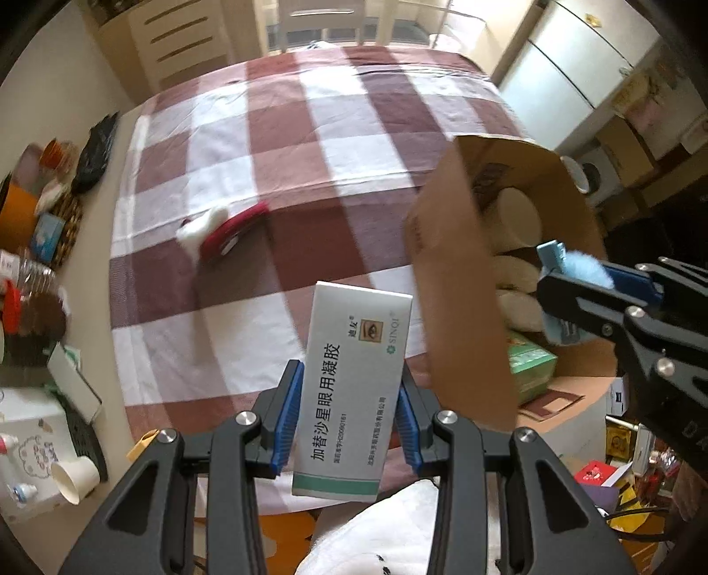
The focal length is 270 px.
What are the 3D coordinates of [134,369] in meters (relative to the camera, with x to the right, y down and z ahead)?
(-0.286, 0.099, 0.273)

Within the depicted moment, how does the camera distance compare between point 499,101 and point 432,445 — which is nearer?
point 432,445

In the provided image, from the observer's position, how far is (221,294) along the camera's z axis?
0.994 ft

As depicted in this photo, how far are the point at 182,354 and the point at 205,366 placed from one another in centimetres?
3.6

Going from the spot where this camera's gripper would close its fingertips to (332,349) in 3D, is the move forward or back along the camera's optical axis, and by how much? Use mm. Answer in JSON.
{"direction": "back", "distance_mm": 30}

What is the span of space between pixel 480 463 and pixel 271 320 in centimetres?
27.6

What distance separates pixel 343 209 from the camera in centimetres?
33.4

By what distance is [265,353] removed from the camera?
0.969 ft

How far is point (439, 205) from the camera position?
0.224 m

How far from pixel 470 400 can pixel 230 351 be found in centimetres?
25.9

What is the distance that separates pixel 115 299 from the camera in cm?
28.5

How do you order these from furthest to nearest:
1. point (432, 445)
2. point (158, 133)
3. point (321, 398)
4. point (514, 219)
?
point (158, 133) → point (514, 219) → point (321, 398) → point (432, 445)

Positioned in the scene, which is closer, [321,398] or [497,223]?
[321,398]

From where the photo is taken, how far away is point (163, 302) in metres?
0.294

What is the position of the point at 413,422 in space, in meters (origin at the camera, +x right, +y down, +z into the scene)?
(0.021, 0.040, 0.079)

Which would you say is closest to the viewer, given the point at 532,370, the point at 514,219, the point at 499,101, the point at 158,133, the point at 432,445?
the point at 432,445

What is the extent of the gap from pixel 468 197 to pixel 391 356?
13.8cm

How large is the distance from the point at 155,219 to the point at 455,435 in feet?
1.389

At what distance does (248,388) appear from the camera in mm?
286

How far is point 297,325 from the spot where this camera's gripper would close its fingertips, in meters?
0.183

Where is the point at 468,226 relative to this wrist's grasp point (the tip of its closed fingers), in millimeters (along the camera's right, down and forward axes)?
(89, -86, 54)

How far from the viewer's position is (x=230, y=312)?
300 mm

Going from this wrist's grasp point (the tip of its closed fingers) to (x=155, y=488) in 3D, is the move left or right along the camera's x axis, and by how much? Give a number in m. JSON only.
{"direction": "left", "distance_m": 0.050}

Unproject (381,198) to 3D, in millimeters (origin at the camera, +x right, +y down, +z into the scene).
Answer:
(44, -127, 341)

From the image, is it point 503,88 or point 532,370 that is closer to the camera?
point 532,370

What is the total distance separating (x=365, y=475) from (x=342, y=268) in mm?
249

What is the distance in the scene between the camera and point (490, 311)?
176 mm
